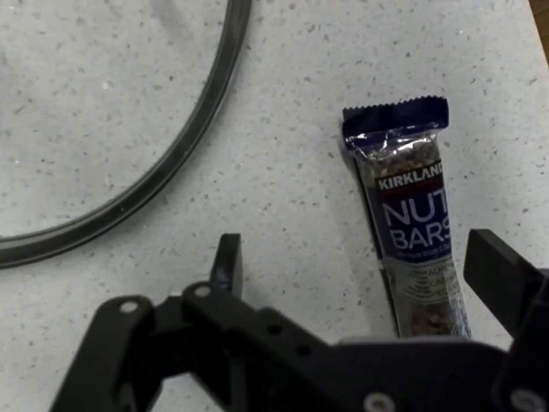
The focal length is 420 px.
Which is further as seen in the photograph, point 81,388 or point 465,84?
point 465,84

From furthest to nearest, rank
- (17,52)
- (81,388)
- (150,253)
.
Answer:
(150,253)
(17,52)
(81,388)

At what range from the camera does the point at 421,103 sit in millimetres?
192

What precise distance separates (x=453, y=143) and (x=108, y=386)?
191mm

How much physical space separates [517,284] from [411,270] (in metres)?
0.085

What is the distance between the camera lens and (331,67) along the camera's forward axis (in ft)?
0.641

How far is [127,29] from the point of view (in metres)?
0.184

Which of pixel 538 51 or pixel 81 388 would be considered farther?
pixel 538 51

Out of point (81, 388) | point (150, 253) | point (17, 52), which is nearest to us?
point (81, 388)

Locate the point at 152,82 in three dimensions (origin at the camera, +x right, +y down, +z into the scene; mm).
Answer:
(-56, -57, 191)

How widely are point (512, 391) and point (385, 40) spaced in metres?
0.162

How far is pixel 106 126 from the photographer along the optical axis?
19.7cm

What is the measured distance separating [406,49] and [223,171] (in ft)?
0.342

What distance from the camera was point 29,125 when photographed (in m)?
0.195

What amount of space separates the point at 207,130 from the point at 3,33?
96 millimetres

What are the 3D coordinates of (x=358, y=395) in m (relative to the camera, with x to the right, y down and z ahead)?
(0.014, 0.033, 0.072)

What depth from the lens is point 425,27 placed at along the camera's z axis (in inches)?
7.60

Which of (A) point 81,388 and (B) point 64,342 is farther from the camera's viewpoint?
(B) point 64,342

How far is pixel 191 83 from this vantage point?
0.193 metres

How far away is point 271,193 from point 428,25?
0.351 feet

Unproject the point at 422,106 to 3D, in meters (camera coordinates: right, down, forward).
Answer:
(0.068, -0.046, 0.192)

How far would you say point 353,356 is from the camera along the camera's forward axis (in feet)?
0.288

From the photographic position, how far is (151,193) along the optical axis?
0.204 m
